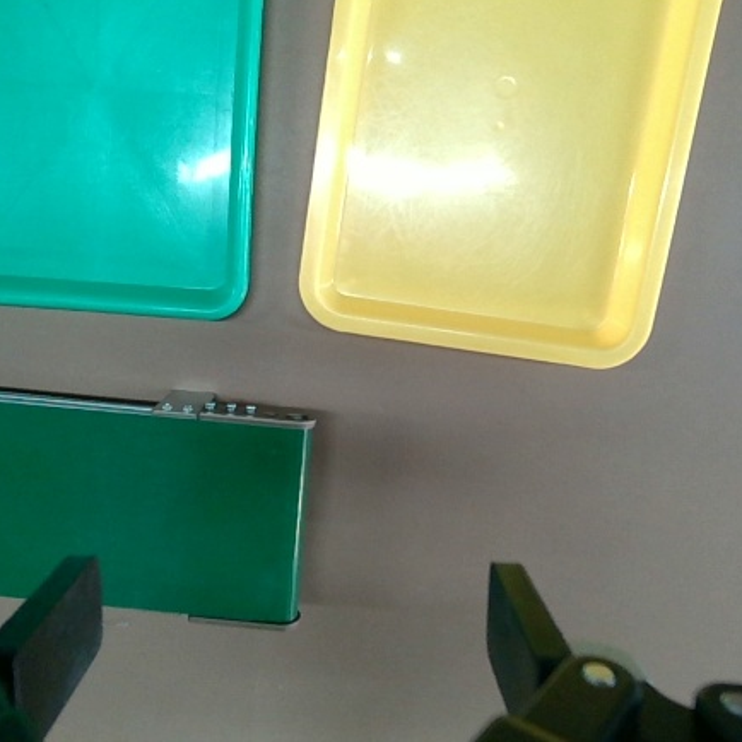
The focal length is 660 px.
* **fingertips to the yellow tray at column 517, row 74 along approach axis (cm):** 35.2
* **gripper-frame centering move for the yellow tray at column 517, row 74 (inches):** right: 5.6, up: 8.4
